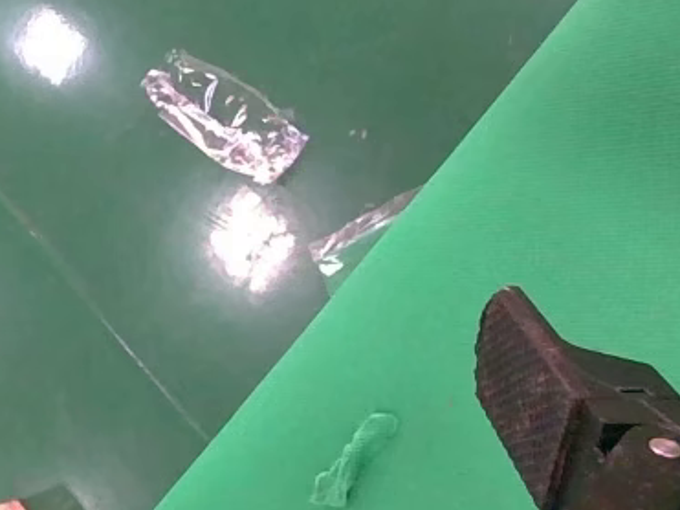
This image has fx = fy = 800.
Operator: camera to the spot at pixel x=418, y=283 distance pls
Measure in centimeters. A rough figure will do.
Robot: approx. 29cm
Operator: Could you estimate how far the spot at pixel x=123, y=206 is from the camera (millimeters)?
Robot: approx. 363mm
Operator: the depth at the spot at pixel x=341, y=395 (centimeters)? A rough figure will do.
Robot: approx. 30cm
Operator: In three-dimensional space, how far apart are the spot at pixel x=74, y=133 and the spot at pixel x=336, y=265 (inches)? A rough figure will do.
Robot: approx. 6in
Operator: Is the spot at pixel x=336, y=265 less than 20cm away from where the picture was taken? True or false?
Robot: false
